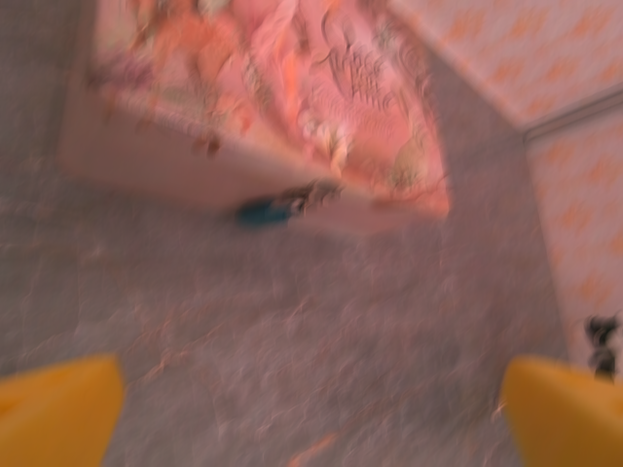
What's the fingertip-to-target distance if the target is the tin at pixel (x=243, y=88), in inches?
5.4 in
